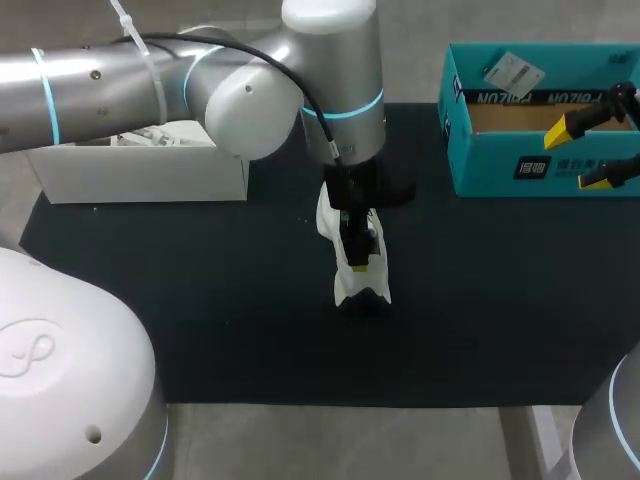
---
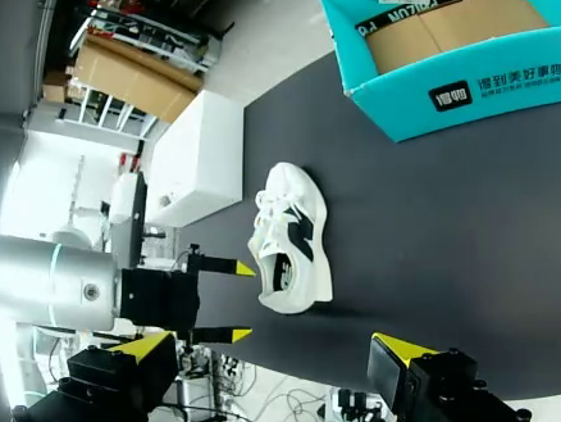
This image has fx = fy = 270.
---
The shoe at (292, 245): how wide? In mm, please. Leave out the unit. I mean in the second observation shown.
129

